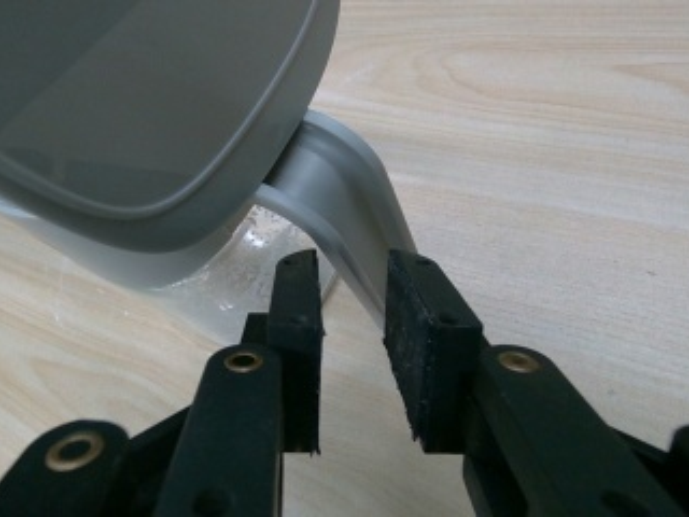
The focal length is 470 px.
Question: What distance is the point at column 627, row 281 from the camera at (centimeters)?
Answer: 15.6 centimeters

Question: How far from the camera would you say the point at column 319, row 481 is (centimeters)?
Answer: 15.1 centimeters

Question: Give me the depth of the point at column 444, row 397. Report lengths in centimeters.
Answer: 7.5 centimeters

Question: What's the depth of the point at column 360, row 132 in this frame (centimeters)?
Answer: 21.2 centimeters

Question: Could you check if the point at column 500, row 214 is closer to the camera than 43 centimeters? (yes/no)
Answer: Yes

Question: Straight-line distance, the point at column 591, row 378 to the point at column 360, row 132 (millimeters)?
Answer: 133 millimeters

